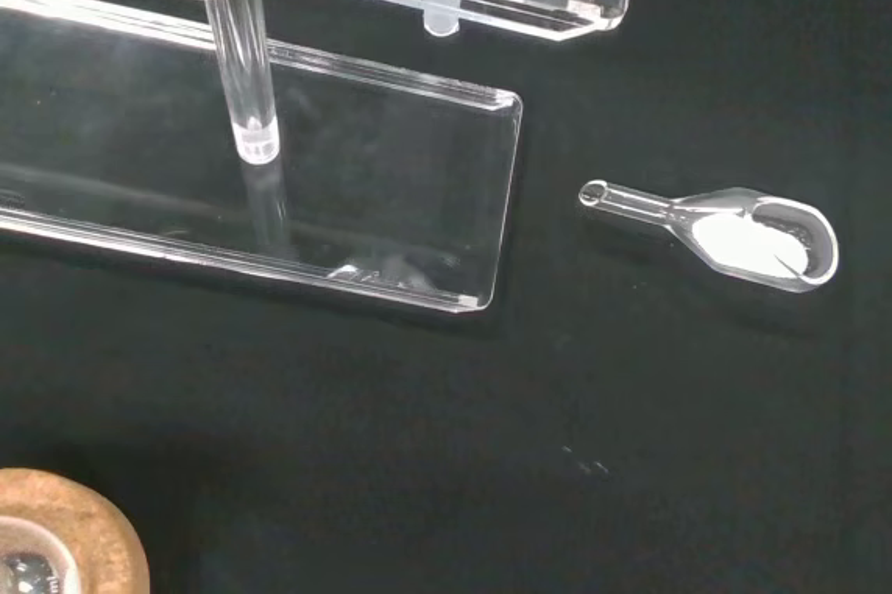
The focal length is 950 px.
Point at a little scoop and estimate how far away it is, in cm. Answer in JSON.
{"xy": [753, 236], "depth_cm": 38.5}
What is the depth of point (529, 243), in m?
0.379
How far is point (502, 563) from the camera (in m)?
0.334
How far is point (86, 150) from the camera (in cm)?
36.1
